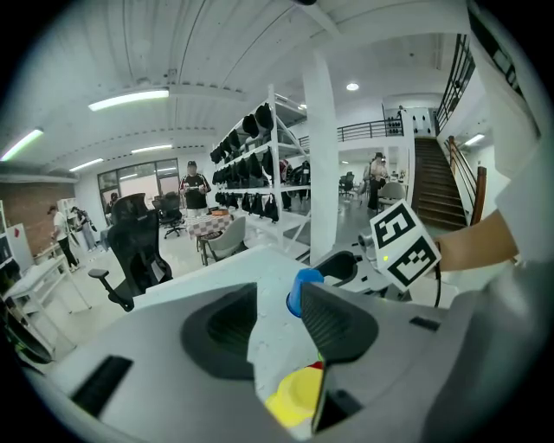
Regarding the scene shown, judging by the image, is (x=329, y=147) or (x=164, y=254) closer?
(x=329, y=147)

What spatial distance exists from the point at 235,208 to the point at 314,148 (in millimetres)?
1416

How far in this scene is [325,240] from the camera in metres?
1.453

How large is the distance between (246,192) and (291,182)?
0.564 meters

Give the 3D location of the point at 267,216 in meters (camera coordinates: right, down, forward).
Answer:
(-0.091, -0.031, 1.229)

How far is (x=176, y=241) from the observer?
8.867 ft

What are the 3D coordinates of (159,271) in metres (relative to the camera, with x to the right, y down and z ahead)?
(-0.935, 0.409, 0.786)

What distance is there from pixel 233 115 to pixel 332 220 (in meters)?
3.426

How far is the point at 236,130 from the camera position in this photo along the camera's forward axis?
144.5 centimetres

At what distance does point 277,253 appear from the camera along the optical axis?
62.1 centimetres

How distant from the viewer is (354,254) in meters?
0.191

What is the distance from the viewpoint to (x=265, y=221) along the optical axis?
1.582 meters

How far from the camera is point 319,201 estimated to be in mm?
1366

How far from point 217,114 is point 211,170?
8.339 feet

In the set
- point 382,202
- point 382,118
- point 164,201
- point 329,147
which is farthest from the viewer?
point 382,118

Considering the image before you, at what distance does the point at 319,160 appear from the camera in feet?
4.025

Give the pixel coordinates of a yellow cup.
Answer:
(294, 400)

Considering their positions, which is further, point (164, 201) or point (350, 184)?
point (350, 184)
